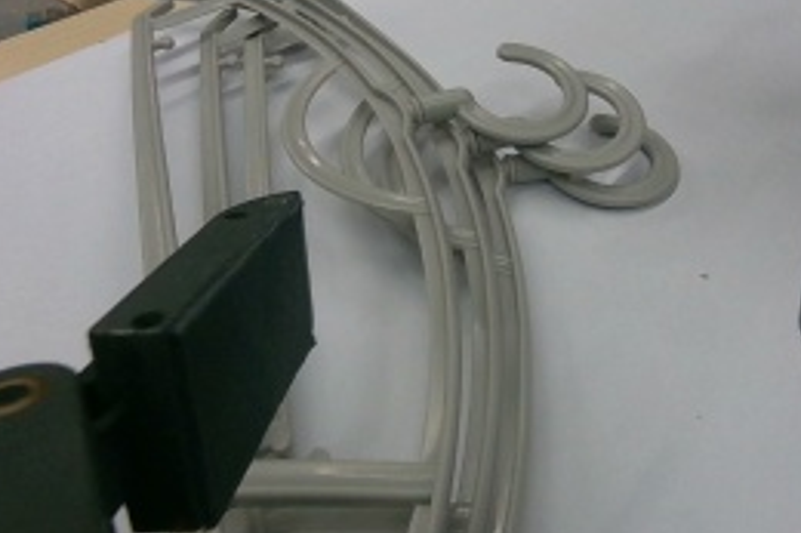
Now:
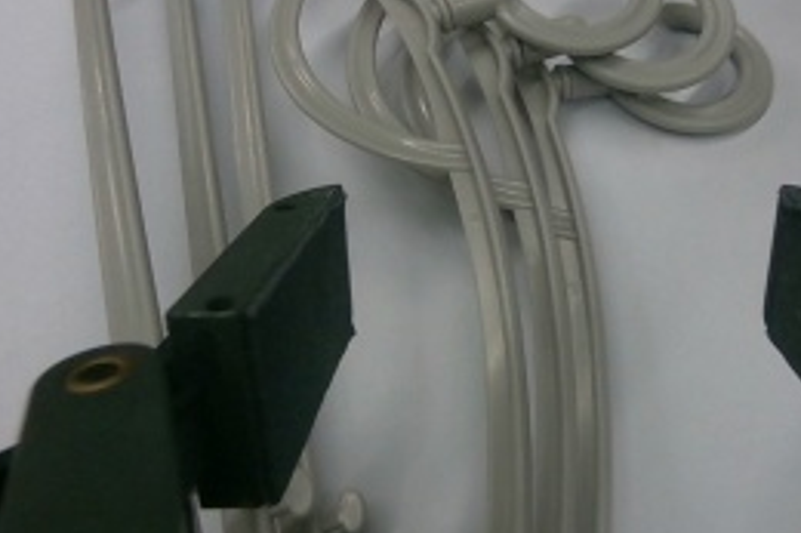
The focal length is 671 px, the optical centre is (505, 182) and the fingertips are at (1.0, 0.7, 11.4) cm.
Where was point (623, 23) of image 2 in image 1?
[557, 120]
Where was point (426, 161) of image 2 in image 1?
[395, 207]
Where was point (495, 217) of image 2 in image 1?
[448, 252]
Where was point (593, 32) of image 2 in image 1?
[532, 126]
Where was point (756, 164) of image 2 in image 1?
[665, 231]
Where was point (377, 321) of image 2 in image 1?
[349, 339]
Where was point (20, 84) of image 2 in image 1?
[73, 166]
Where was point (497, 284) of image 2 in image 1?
[445, 304]
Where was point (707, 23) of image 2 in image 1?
[622, 122]
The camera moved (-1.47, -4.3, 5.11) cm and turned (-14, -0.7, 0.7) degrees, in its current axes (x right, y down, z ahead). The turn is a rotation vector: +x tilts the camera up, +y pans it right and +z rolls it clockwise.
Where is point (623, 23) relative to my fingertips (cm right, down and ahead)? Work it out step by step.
In image 1: (557, 120)
Lens distortion: small
With the camera's turn undone = (557, 120) rotated by (14, 0.7, -0.7) degrees = (567, -54)
Disparity in y = -54 - 23 = -77 px
Pixels from centre = -54 - 182 = -236 px
Depth = (focal length * move down - pixels from centre * move ahead) / disparity = (671 * (-4.3) - (-236) * 5.11) / (-77) = (-2885.3 - (-1205.96)) / (-77) = -1679.34 / (-77) = 21.8 cm
Right of the camera = (x - centre x) * depth / focal length = (623 - 505) * 21.8 / 671 = 3.8 cm
Down from the camera = (y - centre y) * depth / focal length = (23 - 182) * 21.8 / 671 = -5.2 cm
From the fingertips = (right, down, depth) - fingertips = (3.8, -5.2, 21.8) - (1.0, 0.7, 11.4) = (2.8, -5.9, 10.4) cm
Between the fingers? no
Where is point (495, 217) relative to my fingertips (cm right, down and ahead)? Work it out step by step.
In image 1: (448, 252)
Lens distortion: small
With the camera's turn undone = (448, 252) rotated by (14, 0.7, -0.7) degrees = (456, 88)
Disparity in y = 88 - 217 = -129 px
Pixels from centre = 88 - 182 = -94 px
Depth = (focal length * move down - pixels from centre * move ahead) / disparity = (671 * (-4.3) - (-94) * 5.11) / (-129) = (-2885.3 - (-480.34)) / (-129) = -2404.96 / (-129) = 18.6 cm
Right of the camera = (x - centre x) * depth / focal length = (495 - 505) * 18.6 / 671 = -0.3 cm
Down from the camera = (y - centre y) * depth / focal length = (217 - 182) * 18.6 / 671 = 1.0 cm
From the fingertips = (right, down, depth) - fingertips = (-0.3, 1.0, 18.6) - (1.0, 0.7, 11.4) = (-1.3, 0.3, 7.2) cm
Between the fingers? no
